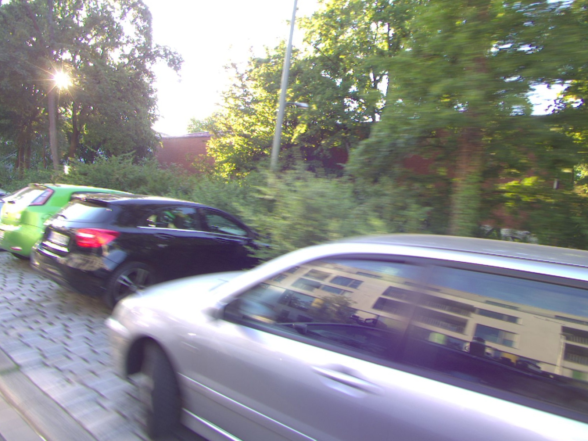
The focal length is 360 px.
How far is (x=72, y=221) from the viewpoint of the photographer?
4.60m

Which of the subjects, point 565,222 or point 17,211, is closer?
point 565,222

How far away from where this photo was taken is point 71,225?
460cm

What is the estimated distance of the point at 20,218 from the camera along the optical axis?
243 inches

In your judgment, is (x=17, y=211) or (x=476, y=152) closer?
(x=476, y=152)

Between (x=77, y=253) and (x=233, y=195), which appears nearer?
(x=77, y=253)

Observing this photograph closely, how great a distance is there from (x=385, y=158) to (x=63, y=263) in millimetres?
4910

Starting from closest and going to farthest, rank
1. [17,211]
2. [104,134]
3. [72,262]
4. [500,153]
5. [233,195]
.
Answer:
[72,262] → [500,153] → [17,211] → [233,195] → [104,134]

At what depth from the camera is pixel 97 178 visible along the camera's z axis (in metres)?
12.5

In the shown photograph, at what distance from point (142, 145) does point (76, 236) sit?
26.9m

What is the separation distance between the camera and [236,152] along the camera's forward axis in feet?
83.9

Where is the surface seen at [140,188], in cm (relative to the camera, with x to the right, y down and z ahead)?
(-504, -100, 1230)

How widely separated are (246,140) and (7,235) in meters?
17.1

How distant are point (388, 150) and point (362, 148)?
0.68m

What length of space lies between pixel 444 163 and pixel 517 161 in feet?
7.10

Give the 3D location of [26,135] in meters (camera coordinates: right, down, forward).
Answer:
(-14.61, -4.45, 20.94)

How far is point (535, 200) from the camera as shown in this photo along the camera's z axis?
23.0ft

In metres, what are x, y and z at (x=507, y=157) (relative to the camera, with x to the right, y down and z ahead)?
(2.73, -0.78, 4.50)

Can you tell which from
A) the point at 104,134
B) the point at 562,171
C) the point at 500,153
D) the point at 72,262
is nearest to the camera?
the point at 72,262

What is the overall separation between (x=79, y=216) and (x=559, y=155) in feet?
19.8

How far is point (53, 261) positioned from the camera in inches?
178

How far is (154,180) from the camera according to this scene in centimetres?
1246

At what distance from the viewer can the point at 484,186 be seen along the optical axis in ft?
22.0
